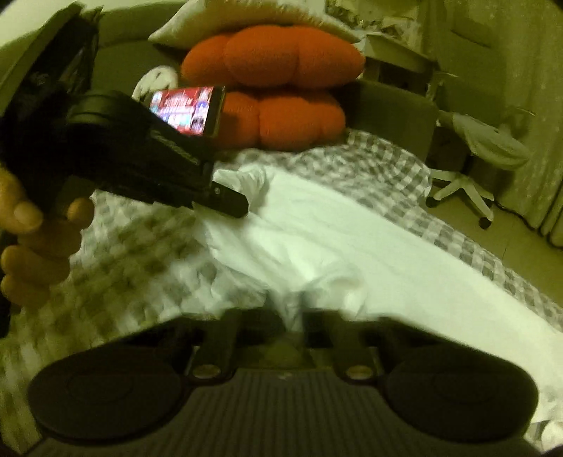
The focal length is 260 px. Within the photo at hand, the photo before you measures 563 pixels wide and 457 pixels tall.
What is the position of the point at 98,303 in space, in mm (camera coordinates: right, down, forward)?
(-142, 54, 161)

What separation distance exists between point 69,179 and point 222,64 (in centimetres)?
35.6

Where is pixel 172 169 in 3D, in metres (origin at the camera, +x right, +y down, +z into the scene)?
(-0.059, -0.034, 0.129)

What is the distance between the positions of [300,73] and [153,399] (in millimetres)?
451

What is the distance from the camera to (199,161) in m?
0.142

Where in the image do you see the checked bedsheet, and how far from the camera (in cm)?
[140, 266], 19.4 cm

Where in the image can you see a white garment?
(316, 239)

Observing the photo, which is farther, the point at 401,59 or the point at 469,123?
the point at 401,59

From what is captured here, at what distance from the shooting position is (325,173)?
14.86 inches

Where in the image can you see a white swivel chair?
(472, 154)

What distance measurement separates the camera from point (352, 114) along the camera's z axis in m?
0.525

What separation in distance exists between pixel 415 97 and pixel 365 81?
11.5 centimetres

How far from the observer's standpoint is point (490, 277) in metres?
0.209

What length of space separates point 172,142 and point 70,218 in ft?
0.251

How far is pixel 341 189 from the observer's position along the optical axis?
0.308 meters

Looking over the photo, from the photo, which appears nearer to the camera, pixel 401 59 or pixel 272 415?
pixel 272 415

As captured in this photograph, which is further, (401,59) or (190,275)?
(401,59)

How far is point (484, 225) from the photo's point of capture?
39.74 inches

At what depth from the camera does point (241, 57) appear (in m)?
0.343

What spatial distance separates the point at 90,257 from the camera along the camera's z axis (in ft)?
0.652
